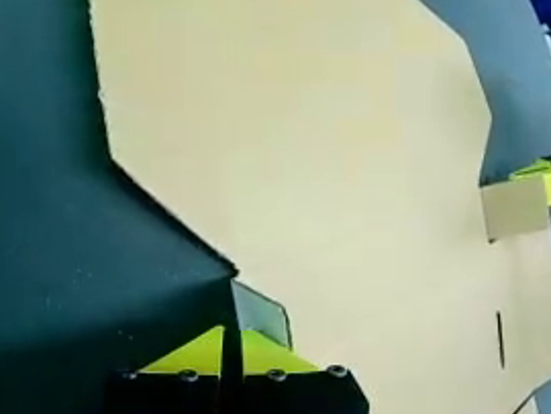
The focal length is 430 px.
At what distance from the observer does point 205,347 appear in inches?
3.81

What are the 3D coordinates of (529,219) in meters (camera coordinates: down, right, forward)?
(0.011, 0.160, 0.237)

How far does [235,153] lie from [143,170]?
3.5 cm

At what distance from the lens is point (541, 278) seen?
0.285 meters

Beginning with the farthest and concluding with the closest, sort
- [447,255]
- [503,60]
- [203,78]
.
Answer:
[503,60] → [447,255] → [203,78]

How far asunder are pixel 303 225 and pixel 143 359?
0.075 metres

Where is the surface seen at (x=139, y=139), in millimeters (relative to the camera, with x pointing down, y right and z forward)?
(-20, -40, 122)

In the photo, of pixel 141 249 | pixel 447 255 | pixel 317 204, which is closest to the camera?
pixel 141 249

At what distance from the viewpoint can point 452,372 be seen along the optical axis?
211 millimetres

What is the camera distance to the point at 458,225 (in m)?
0.233

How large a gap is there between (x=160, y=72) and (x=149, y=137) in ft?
0.078

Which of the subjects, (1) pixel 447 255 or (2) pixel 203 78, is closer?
(2) pixel 203 78

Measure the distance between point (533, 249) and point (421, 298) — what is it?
153 millimetres

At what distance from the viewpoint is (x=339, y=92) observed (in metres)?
0.185

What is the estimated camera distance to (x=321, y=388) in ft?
0.270

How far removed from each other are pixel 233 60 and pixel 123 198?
0.219 feet

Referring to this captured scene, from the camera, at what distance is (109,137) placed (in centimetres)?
11.6

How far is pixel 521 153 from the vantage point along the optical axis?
0.335m

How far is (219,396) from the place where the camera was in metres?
0.079

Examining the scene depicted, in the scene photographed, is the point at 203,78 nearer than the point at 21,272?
No

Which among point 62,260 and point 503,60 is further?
point 503,60

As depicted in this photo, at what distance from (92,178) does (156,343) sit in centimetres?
5.2

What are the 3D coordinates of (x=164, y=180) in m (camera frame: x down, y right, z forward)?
(-0.008, -0.033, 0.125)
